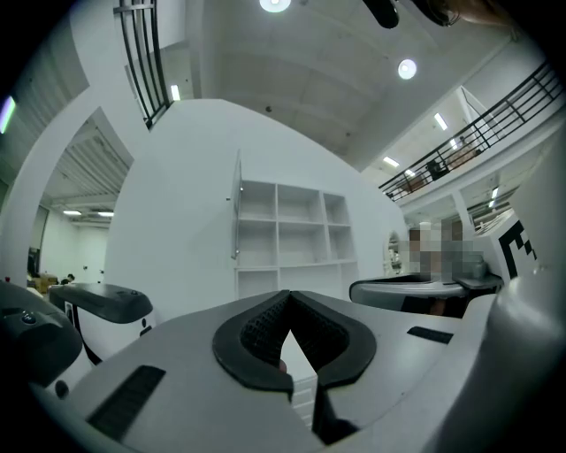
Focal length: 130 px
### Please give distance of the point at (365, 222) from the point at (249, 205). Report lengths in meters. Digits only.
1.389

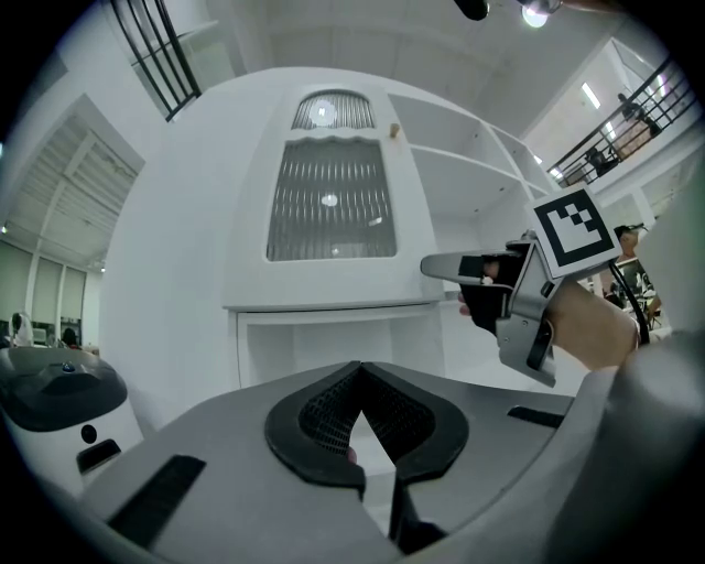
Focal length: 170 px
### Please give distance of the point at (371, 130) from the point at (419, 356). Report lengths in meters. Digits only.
0.434

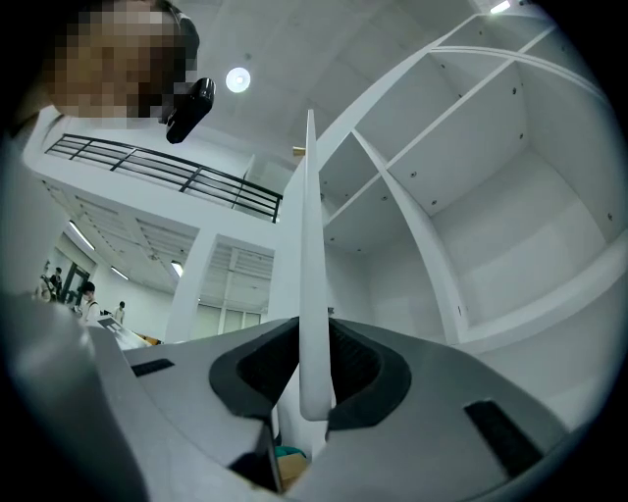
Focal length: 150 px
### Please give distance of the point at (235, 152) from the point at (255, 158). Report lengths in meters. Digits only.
0.513

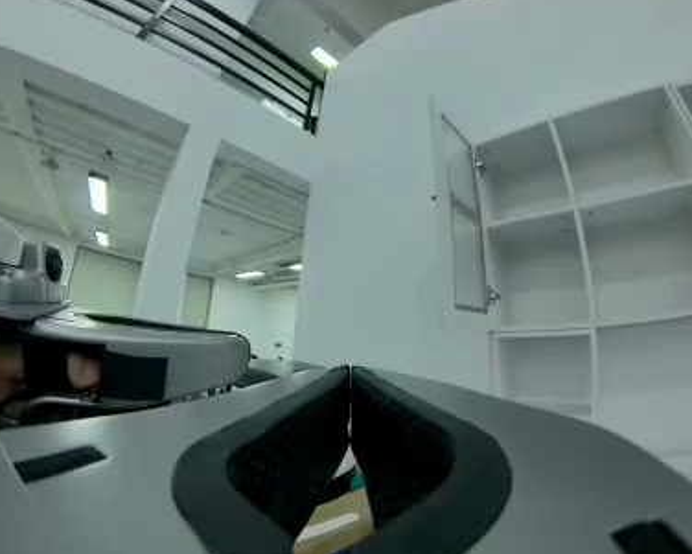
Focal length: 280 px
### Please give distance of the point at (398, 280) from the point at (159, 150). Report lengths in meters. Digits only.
2.171

